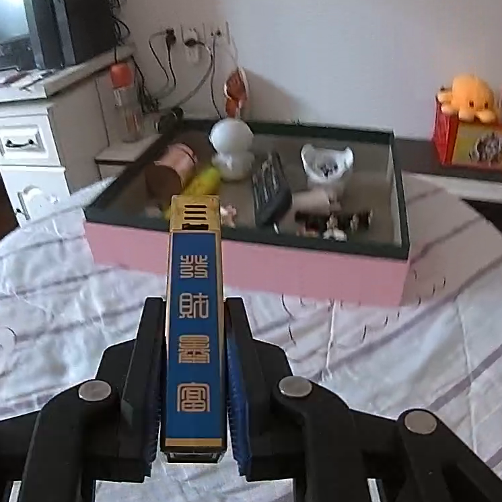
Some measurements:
Input: Hey, how wide's the slim blue-and-gold rectangular box at (194, 332)?
Output: About 1.4 cm.
Input: Say the depth of the slim blue-and-gold rectangular box at (194, 332).
Output: About 9.6 cm.
